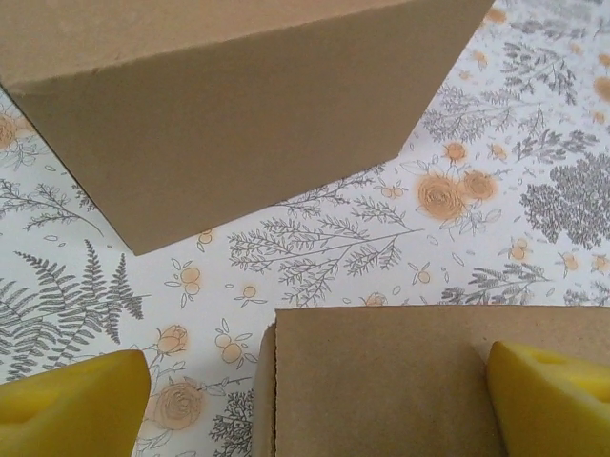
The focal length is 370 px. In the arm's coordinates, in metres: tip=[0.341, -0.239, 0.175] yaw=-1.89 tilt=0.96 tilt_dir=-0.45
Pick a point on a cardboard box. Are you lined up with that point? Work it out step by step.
Cardboard box: at (355, 381)
Where the gripper would land, going straight down: (313, 366)
Gap right in the picture ≈ 0.011 m
Gap up in the picture ≈ -0.004 m
Picture right, in the arm's axes = (cos(yaw), sin(yaw)) = (cos(-1.89), sin(-1.89)) = (-0.314, -0.949)
Picture up, in the arm's axes = (-sin(yaw), cos(yaw)) = (0.949, -0.314)
Move = gap right × picture right + gap up × picture up = 0.011 × (-0.314, -0.949) + (-0.004) × (0.949, -0.314) = (-0.007, -0.009) m
Target = tip + move = (0.341, -0.239) + (-0.007, -0.009) = (0.334, -0.248) m
Length of the move = √((-0.007)² + (-0.009)²) = 0.011 m
Lined up (within 0.02 m)? 0.011 < 0.02, so yes
